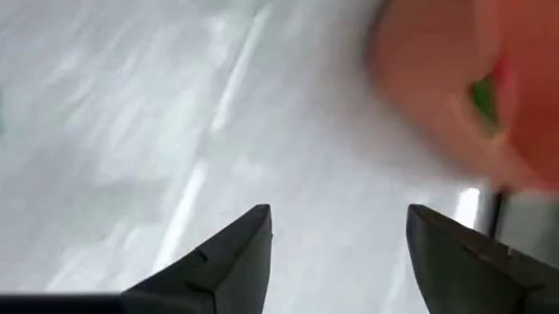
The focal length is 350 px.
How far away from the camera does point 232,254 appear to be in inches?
2.84

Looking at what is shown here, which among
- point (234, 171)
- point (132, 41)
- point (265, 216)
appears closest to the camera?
point (265, 216)

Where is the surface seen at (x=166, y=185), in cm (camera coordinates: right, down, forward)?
(-7.1, 1.8, 22.6)

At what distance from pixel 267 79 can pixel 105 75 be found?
108mm

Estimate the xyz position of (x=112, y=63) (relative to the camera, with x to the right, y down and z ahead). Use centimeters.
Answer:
(-9.8, -5.5, 21.3)

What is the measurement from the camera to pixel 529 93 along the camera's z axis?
0.43 metres

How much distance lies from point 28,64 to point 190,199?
0.374ft

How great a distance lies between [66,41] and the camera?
0.662 feet

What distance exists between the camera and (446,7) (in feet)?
0.79

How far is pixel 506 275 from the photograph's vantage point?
6.0cm

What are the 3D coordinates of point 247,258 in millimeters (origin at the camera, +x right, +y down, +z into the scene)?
(-7, 22, 76)

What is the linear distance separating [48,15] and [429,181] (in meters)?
0.34

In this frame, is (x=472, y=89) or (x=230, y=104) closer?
(x=230, y=104)

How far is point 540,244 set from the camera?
7.300 ft

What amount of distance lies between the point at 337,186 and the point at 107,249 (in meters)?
0.18

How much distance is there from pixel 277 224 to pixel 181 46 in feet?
0.47

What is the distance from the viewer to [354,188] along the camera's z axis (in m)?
0.31

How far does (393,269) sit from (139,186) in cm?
24.2

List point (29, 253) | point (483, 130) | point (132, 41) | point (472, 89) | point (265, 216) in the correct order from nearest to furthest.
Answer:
point (265, 216)
point (29, 253)
point (132, 41)
point (483, 130)
point (472, 89)

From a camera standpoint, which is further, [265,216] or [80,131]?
[80,131]

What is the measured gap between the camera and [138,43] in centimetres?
22.1

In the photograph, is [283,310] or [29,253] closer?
[29,253]

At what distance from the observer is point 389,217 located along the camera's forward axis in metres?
0.33
